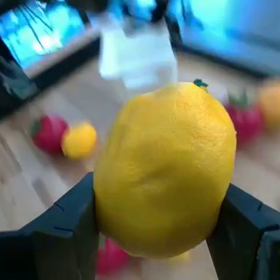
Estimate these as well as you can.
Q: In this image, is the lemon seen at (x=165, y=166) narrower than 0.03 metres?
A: no
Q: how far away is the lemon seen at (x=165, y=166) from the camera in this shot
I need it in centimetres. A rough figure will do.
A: 7
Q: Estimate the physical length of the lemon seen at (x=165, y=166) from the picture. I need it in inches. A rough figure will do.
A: 2
